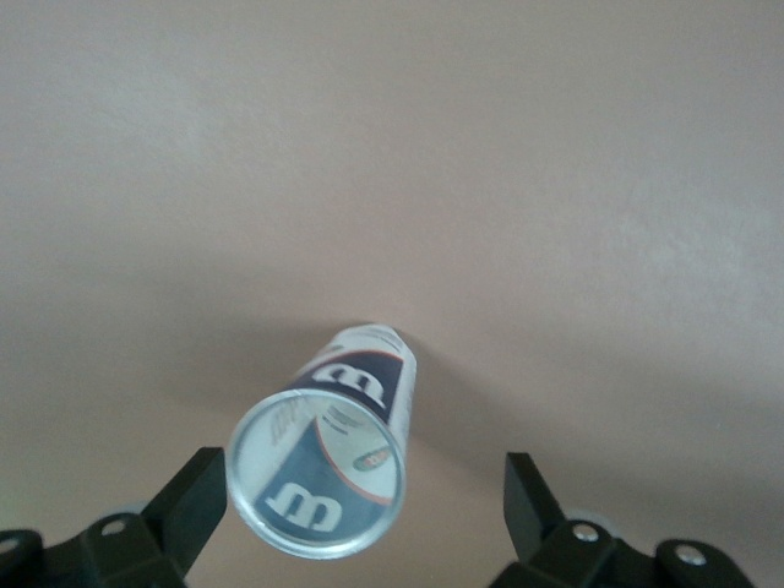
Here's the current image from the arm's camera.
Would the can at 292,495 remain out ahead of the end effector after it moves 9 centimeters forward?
no

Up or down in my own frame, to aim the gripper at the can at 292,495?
Move down.

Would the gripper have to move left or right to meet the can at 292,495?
It's left for the can at 292,495.

